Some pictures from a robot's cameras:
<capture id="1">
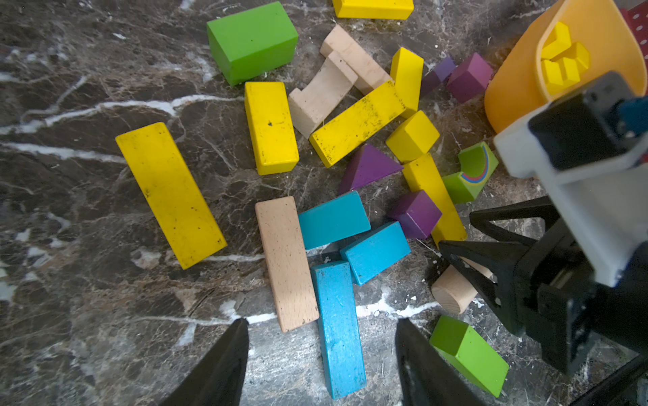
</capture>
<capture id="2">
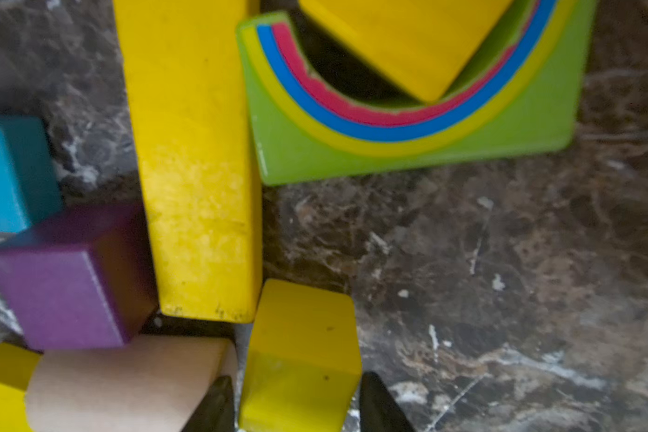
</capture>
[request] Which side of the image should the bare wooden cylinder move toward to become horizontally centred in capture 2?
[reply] right
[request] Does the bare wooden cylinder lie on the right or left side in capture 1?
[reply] right
